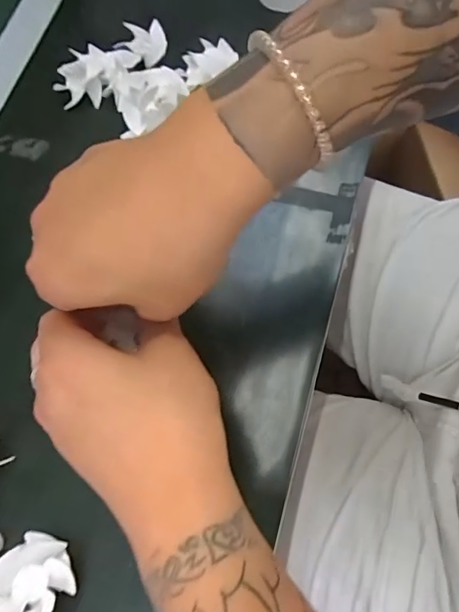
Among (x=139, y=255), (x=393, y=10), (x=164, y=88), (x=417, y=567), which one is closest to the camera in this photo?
(x=393, y=10)

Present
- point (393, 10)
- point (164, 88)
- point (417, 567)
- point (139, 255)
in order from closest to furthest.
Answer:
1. point (393, 10)
2. point (139, 255)
3. point (417, 567)
4. point (164, 88)

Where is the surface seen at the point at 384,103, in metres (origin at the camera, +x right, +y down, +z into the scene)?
(0.059, -0.076, 0.170)

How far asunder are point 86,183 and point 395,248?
1.050ft

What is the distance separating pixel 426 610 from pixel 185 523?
0.840ft

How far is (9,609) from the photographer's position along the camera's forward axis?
264mm

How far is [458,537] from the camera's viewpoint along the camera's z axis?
324mm

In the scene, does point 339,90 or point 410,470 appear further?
point 410,470

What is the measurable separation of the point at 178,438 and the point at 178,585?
5.4 cm

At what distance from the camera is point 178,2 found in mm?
488

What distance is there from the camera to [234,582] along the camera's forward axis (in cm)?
16.9

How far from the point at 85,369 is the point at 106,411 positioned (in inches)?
0.89

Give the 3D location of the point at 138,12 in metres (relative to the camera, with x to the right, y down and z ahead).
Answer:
(-0.092, -0.306, 0.499)

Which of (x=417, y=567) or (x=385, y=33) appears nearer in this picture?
(x=385, y=33)

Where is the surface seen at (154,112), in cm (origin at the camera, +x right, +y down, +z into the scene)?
(-5.3, -14.2, 34.8)

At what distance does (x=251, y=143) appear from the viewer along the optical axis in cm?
16.7

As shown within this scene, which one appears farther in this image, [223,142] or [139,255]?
[139,255]

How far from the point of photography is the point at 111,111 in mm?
384

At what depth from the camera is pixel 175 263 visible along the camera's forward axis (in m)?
0.197

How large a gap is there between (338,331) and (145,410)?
337 mm

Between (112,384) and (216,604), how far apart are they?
0.315 ft

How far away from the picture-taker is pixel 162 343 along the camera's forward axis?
0.233 m

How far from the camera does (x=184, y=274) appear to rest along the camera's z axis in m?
0.203
